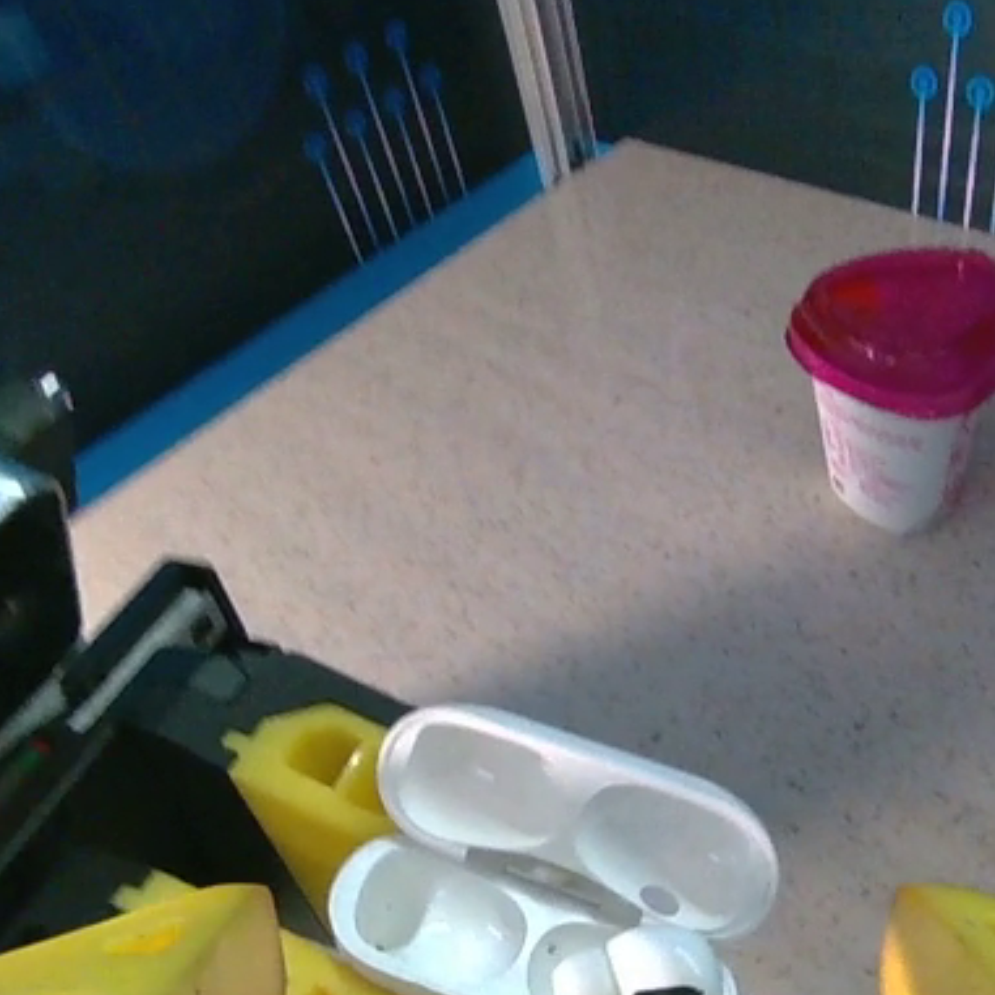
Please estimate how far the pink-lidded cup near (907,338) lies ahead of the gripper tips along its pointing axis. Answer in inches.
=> 13.8
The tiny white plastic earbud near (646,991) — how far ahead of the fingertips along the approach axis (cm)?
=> 2.4
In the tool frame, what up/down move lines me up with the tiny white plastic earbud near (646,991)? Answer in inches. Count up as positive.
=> -1.4
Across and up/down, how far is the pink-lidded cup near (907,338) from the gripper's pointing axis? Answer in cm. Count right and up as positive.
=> (+13.8, -3.2)
